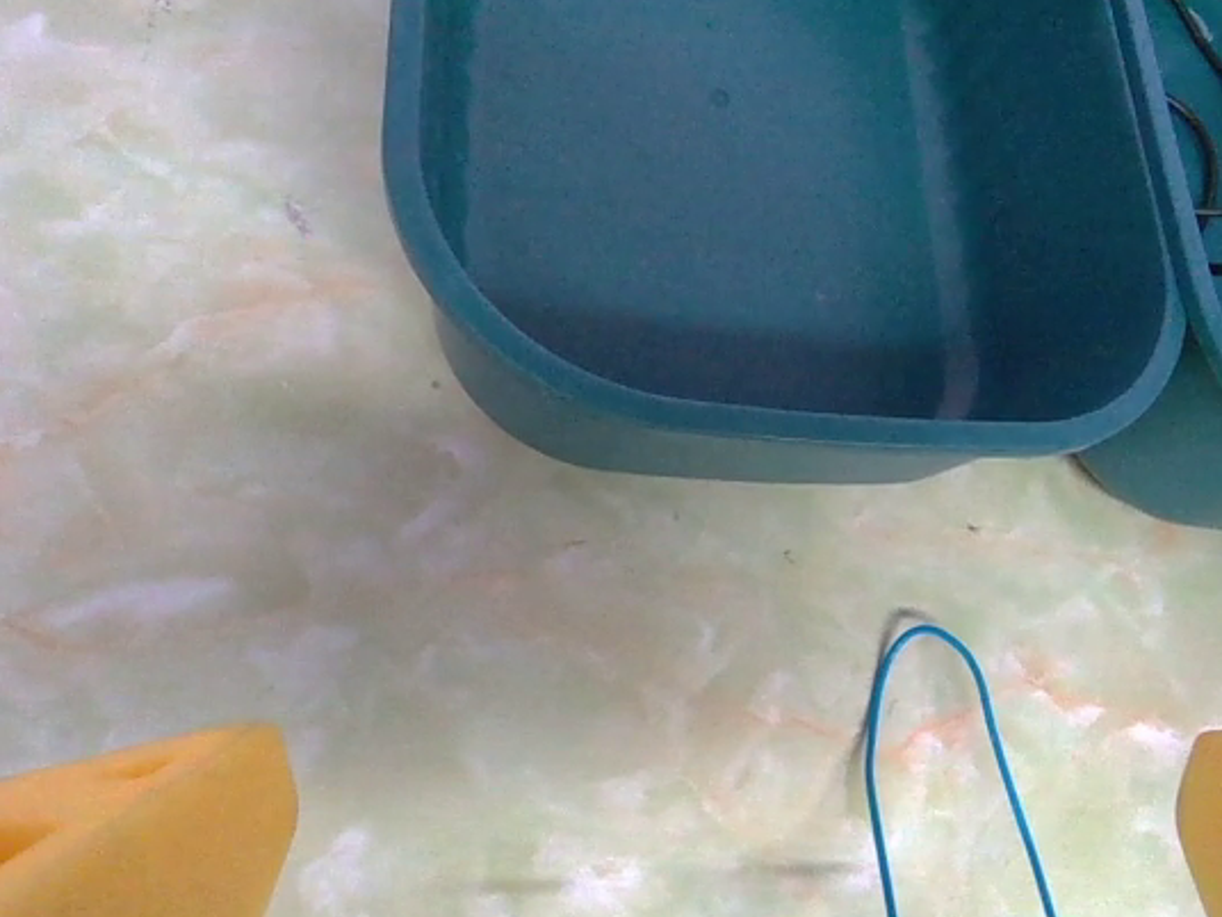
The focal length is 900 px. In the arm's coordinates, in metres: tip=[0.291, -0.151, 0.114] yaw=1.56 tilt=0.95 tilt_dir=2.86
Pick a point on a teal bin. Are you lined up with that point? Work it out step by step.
Teal bin: pixel (774, 183)
Going straight down, the gripper lands at: (564, 761)
Offset right in the image ~ 0.042 m
Offset up in the image ~ 0.149 m
Image right, in the arm's axes = (cos(yaw), sin(yaw)) = (cos(1.56), sin(1.56)) = (0.011, 1.000)
Image up, in the arm's axes = (-sin(yaw), cos(yaw)) = (-1.000, 0.011)
Move = offset right * image right + offset up * image up = 0.042 * (0.011, 1.000) + 0.149 * (-1.000, 0.011) = (-0.149, 0.044) m
New position = tip + move = (0.291, -0.151) + (-0.149, 0.044) = (0.142, -0.107) m
Length of the move = sqrt((-0.149)**2 + 0.044**2) = 0.155 m
Lined up (within 0.02 m)? 0.155 >= 0.02, so no
